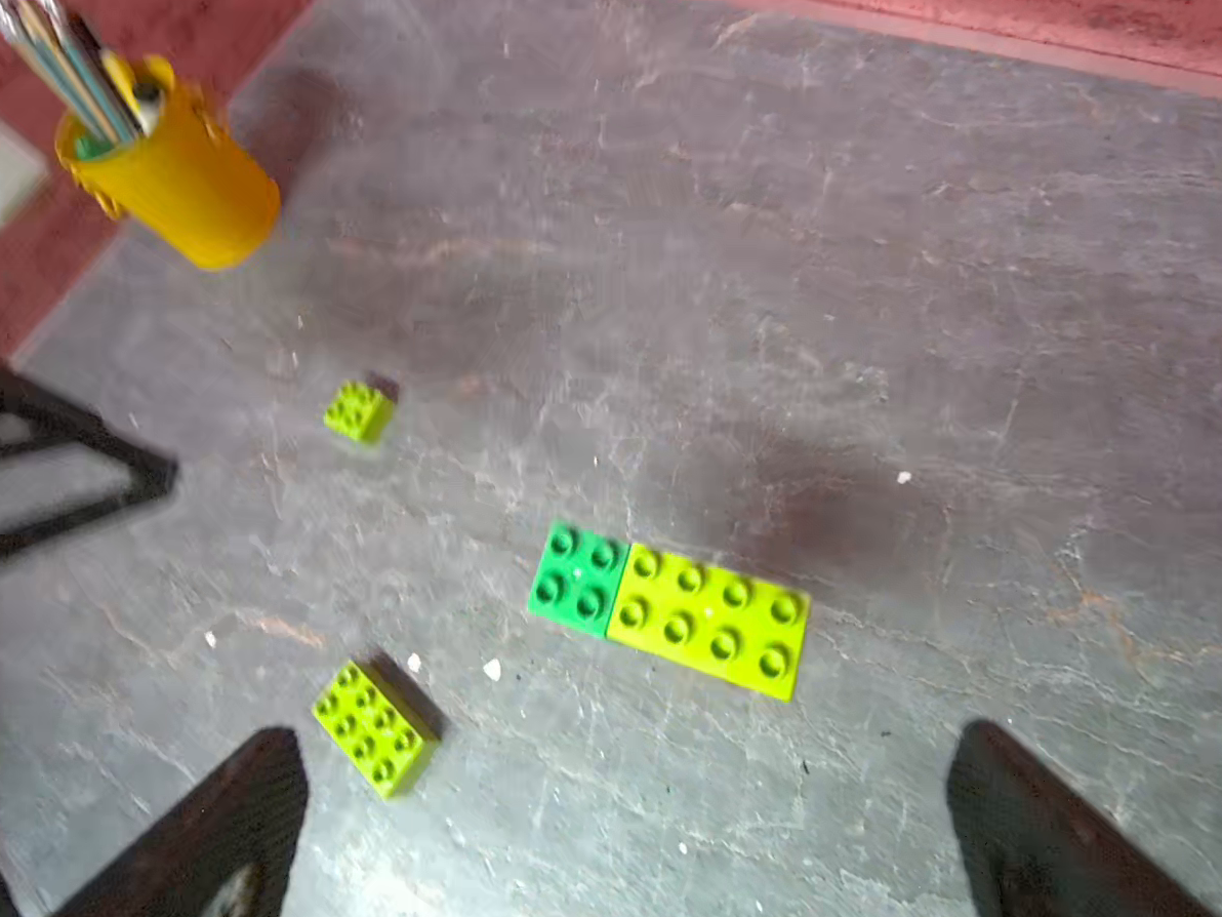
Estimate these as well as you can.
When the small lime square brick at <358, 411> is dragged toward the photo's centre, which side of it leads, left or right?
Right.
Suppose someone at the camera is told the yellow cup is rightward of the loose lime oblong lego brick at <377, 727>. Were they told the truth?
No.
Put a dot at the midpoint of the yellow cup and the loose lime oblong lego brick at <377, 727>: is the loose lime oblong lego brick at <377, 727> to the dot's left or right?
Right.
If the small lime square brick at <358, 411> must end up exactly halfway across the photo, which way does it travel, left or right?
Right.
